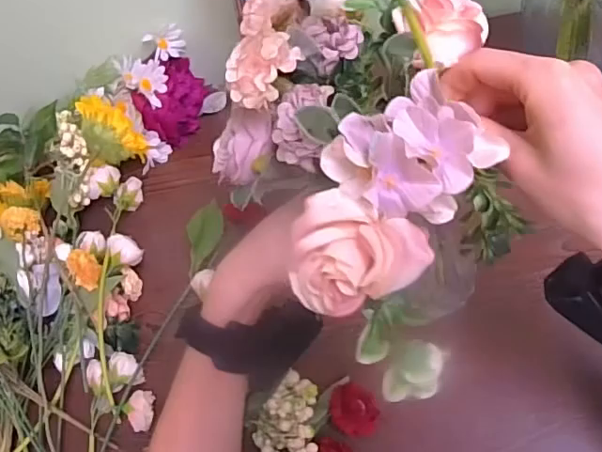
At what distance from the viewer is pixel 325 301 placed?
236 mm

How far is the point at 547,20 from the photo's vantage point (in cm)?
41.4

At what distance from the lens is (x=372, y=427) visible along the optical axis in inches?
17.42

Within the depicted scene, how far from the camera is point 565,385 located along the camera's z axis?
1.362 feet
